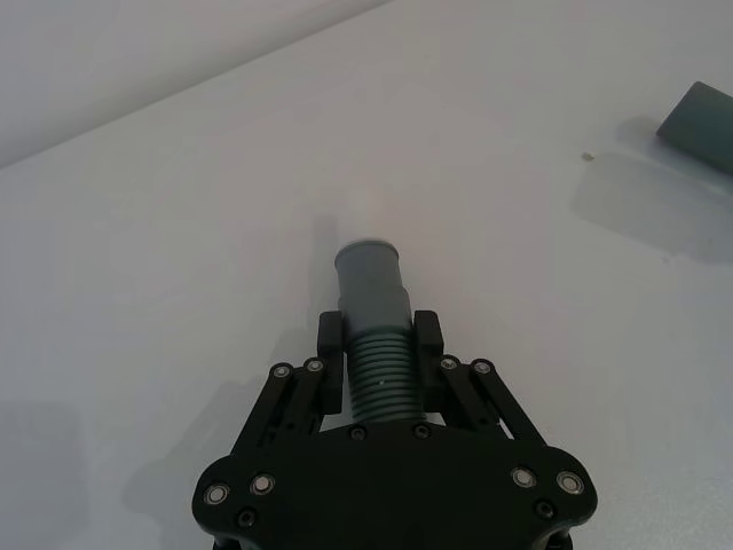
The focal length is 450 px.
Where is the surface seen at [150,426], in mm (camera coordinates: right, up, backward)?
(-71, -50, -148)

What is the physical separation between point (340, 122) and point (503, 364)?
0.14 meters

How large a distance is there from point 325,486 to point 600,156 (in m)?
0.23

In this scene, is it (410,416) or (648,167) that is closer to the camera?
(410,416)

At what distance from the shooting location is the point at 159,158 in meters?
0.21

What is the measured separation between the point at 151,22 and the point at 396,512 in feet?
0.82

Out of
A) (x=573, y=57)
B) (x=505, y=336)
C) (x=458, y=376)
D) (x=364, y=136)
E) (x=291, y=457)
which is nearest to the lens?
(x=291, y=457)

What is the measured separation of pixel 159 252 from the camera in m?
0.18

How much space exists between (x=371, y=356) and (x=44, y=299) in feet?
0.41

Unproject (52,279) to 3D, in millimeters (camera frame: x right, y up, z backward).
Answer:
(-120, -1, -171)

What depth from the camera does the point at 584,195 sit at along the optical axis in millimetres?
224

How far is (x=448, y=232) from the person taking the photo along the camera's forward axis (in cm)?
20.1

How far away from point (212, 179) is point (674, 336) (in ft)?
0.69

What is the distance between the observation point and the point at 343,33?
27.6cm

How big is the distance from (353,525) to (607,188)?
21.2cm

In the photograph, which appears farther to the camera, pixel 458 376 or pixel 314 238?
pixel 314 238

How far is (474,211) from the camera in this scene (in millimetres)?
209

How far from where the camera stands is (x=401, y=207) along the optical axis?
0.20 meters

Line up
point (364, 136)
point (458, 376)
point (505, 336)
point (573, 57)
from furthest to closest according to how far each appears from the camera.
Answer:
1. point (573, 57)
2. point (364, 136)
3. point (505, 336)
4. point (458, 376)

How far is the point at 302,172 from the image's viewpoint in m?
0.21

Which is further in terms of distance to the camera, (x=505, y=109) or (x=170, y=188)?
(x=505, y=109)

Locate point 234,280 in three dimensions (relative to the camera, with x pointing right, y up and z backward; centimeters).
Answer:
(-5.2, -0.1, -17.8)

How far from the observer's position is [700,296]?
7.89 inches
